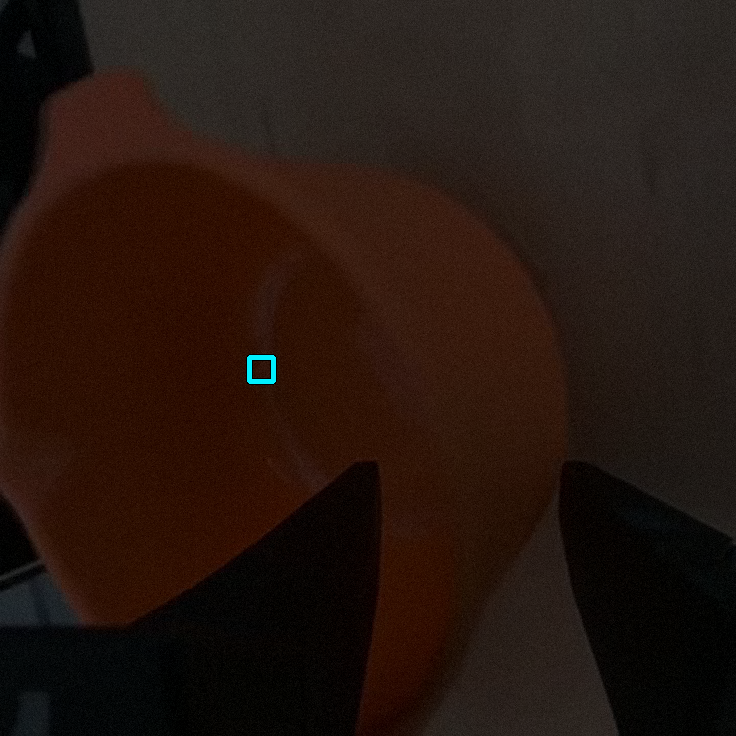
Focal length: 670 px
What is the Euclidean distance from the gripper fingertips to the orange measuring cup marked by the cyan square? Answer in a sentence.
The Euclidean distance from the gripper fingertips to the orange measuring cup marked by the cyan square is 5.8 cm.
